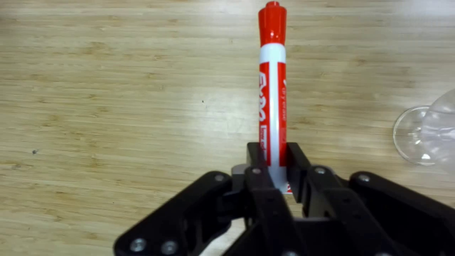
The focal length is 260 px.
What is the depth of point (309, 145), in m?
0.304
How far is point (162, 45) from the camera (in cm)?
33.4
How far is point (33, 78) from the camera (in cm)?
35.8
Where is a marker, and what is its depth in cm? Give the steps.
Location: (272, 14)
Edge pixels: (259, 97), (286, 96)
Size in the image = √((286 − 259)² + (97 − 96)²) = 27 px
Physical size ≈ 1.7 cm
Depth = focal length × physical size / size in the image = 260 × 1.7 / 27 = 16.4 cm
